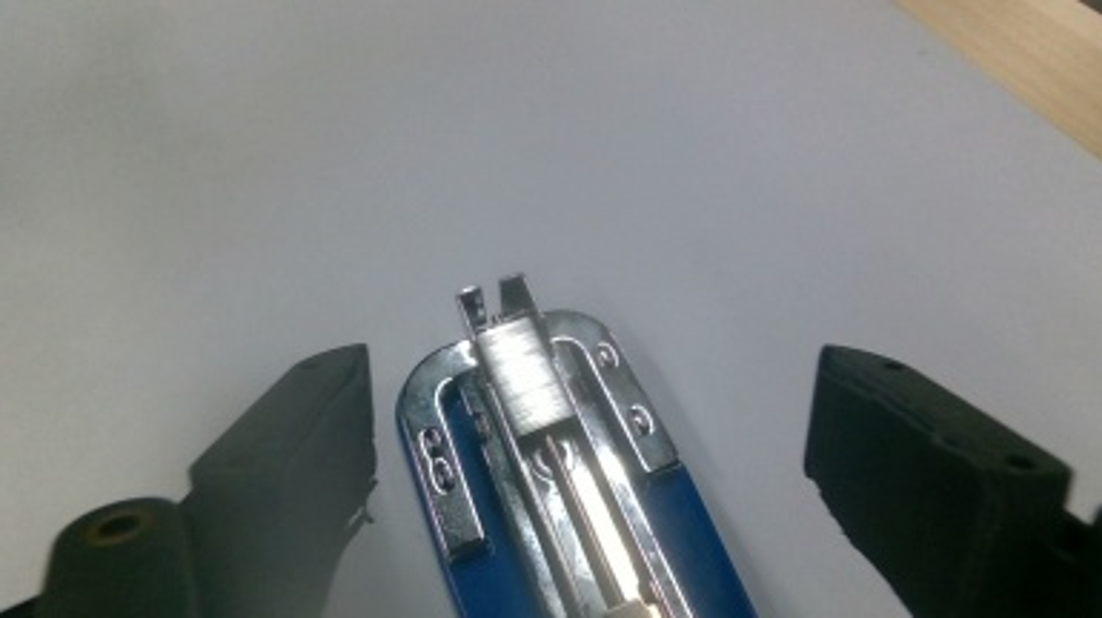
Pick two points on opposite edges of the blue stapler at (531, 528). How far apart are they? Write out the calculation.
True size ~ 5.4 cm
Edges: (444, 569), (680, 461)
Apparent size = sqrt((680 - 444)**2 + (569 - 461)**2) = 260 px
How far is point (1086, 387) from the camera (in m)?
0.152
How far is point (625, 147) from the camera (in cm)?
20.1
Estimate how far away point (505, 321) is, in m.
0.125
